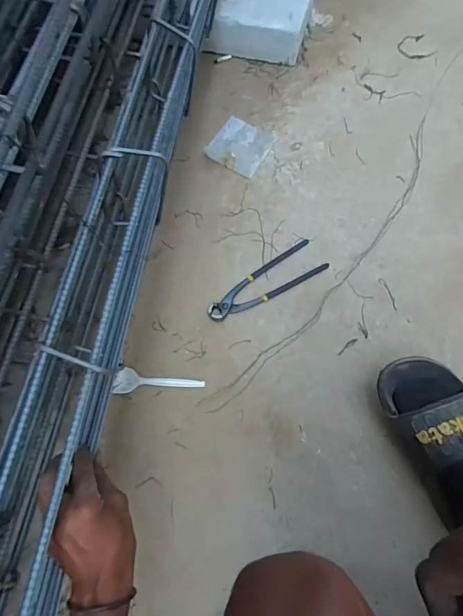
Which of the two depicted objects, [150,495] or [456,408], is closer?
[456,408]

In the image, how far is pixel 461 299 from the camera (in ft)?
2.101

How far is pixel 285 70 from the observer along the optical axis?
32.79 inches

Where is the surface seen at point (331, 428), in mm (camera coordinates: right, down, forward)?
(147, 176, 583)

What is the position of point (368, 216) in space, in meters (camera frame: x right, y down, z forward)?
(0.243, -0.162, 0.707)

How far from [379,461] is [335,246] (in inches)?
13.74

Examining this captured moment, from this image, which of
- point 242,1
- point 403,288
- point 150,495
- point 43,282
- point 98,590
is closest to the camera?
point 98,590

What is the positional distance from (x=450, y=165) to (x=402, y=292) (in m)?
0.290

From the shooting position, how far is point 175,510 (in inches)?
21.70

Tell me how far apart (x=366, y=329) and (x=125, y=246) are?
40.5cm

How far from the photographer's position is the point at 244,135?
0.762 meters

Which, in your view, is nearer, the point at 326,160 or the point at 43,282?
the point at 43,282

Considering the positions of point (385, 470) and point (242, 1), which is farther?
point (242, 1)

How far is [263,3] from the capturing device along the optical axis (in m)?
0.805

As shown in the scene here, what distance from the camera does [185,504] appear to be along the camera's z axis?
0.554 metres

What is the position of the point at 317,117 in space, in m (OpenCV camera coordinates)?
(0.171, -0.378, 0.788)

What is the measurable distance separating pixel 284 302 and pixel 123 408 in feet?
0.992

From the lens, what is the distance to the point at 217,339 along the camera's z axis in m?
0.635

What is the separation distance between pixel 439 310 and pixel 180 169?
1.683 feet

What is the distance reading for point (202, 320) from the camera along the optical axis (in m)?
0.645

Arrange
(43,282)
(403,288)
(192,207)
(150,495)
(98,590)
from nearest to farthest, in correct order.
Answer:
(98,590), (43,282), (150,495), (403,288), (192,207)

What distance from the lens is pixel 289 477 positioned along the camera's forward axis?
56.3cm

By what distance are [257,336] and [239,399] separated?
0.339 ft
